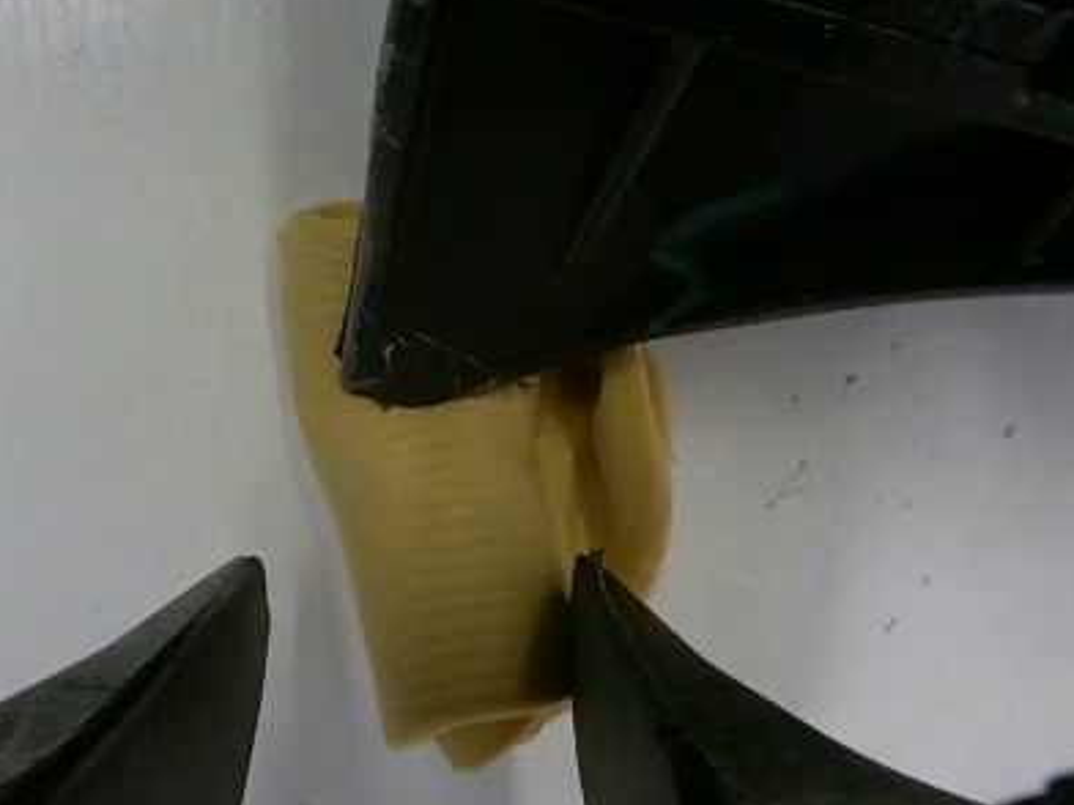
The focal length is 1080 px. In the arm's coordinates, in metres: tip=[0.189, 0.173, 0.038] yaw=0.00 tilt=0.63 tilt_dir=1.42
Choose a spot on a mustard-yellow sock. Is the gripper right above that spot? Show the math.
Mustard-yellow sock: at (469, 502)
Where the gripper would land: (413, 587)
Offset right in the picture ~ 0.008 m
Offset up in the picture ~ 0.011 m
Picture right, in the arm's axes = (cos(yaw), sin(yaw)) = (cos(0.00), sin(0.00)) = (1.000, 0.000)
Picture up, in the arm's axes = (-sin(yaw), cos(yaw)) = (0.000, 1.000)
Move = offset right * picture right + offset up * picture up = 0.008 * (1.000, 0.000) + 0.011 * (0.000, 1.000) = (0.008, 0.011) m
Target = tip + move = (0.189, 0.173) + (0.008, 0.011) = (0.197, 0.184) m
Distance to move = sqrt(0.008**2 + 0.011**2) = 0.014 m
Lined up (within 0.02 m)? 0.014 < 0.02, so yes
